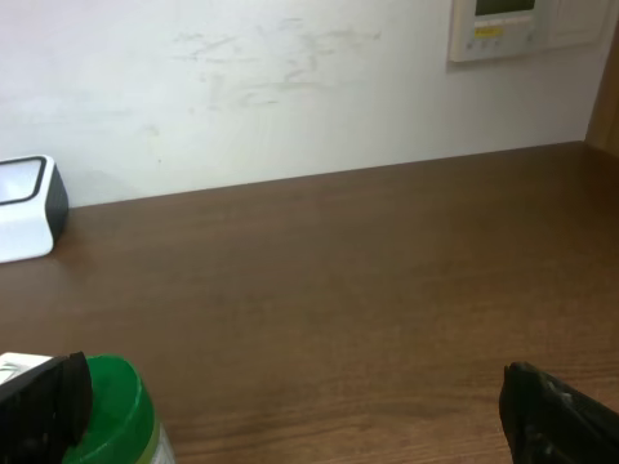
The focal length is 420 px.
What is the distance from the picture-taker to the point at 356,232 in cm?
48.9

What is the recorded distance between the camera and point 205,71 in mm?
539

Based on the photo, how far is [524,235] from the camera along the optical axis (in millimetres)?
464

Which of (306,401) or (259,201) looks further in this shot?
(259,201)

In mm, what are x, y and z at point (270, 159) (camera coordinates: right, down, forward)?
(-59, -108, 616)

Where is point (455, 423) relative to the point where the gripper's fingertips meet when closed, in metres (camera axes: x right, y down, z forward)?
(0.100, 0.089, 0.179)

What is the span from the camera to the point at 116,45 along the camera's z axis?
504 millimetres

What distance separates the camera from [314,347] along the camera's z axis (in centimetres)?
33.6

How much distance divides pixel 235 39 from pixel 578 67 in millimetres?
504

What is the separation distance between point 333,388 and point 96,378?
162 millimetres

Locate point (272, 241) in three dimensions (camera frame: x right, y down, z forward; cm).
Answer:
(-4.3, 1.1, 48.2)

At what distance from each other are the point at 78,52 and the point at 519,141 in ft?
2.128

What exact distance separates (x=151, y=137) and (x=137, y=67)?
9.2 cm

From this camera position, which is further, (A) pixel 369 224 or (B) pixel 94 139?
(B) pixel 94 139

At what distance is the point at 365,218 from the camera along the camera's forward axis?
20.29 inches

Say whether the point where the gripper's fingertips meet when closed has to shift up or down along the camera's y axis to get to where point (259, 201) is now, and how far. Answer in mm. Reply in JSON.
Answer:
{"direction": "up", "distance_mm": 76}

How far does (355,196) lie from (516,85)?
0.992 feet

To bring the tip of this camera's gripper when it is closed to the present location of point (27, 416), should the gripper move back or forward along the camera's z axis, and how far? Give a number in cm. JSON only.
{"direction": "back", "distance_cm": 2.1}

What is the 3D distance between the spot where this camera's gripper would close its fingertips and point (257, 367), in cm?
23.8

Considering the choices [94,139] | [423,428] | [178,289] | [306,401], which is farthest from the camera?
[94,139]

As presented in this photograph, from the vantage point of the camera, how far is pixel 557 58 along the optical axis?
2.045ft

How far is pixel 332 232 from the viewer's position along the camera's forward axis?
19.36 inches

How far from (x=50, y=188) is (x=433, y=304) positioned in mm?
458

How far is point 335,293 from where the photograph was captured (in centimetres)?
39.5

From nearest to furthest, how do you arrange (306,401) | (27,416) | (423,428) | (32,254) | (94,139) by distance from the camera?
1. (27,416)
2. (423,428)
3. (306,401)
4. (32,254)
5. (94,139)

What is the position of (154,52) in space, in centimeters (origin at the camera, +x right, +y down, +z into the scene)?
(-19.7, -22.8, 51.7)

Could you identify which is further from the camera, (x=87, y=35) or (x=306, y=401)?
(x=87, y=35)
